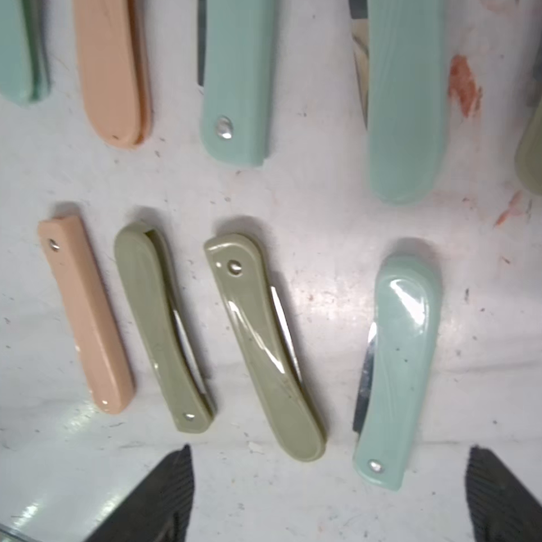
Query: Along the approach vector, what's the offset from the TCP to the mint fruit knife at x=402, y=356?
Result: Approximately 0.040 meters
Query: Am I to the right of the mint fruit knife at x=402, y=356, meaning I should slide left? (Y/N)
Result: N
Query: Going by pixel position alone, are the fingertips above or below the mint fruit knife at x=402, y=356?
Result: Below
